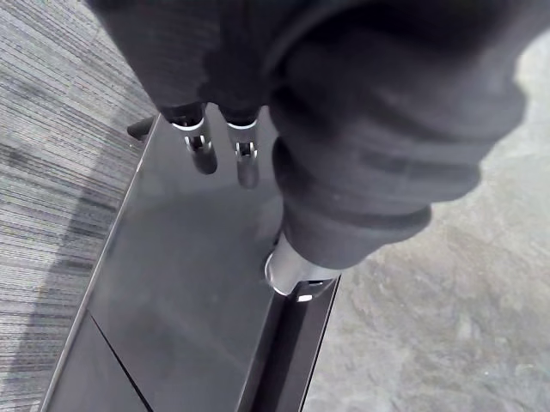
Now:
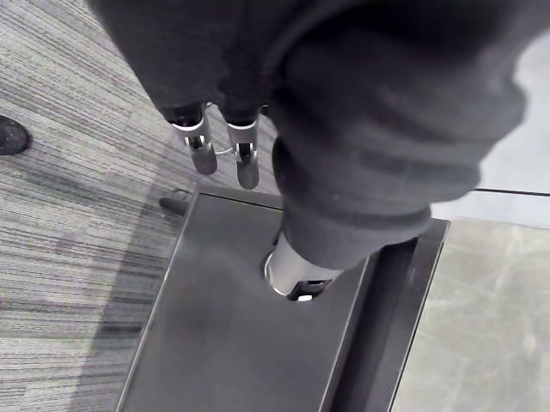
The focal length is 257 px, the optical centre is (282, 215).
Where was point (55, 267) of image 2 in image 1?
[7, 181]
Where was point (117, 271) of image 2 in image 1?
[78, 198]
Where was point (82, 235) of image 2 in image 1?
[39, 150]
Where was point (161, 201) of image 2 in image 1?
[128, 128]
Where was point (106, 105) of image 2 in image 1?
[73, 12]
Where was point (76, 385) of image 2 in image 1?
[27, 325]
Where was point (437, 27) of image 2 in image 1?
on the gripper
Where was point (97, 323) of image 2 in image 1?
[54, 254]
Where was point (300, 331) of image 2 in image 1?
hidden
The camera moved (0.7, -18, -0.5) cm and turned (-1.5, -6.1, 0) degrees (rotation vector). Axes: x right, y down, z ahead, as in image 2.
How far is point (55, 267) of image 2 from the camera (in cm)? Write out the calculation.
Match in image 1: (7, 181)
Lens distortion: small
With the camera's turn undone = (7, 181) rotated by (1.5, 6.1, 0) degrees = (59, 178)
Shift in y = 178 - 267 = -89 px
Pixels from centre = 178 - 215 = -37 px
Depth = (focal length * move down - pixels from centre * move ahead) / shift = (257 * (-18) - (-37) * (-0.5)) / (-89) = (-4626 - 18.5) / (-89) = -4644.5 / (-89) = 52.2 cm
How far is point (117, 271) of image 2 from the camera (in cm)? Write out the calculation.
Match in image 1: (78, 198)
Lens distortion: small
With the camera's turn undone = (78, 198) rotated by (1.5, 6.1, 0) degrees = (119, 193)
Shift in y = 193 - 271 = -78 px
Pixels from centre = 193 - 215 = -22 px
Depth = (focal length * move down - pixels from centre * move ahead) / shift = (257 * (-18) - (-22) * (-0.5)) / (-78) = (-4626 - 11) / (-78) = -4637 / (-78) = 59.4 cm
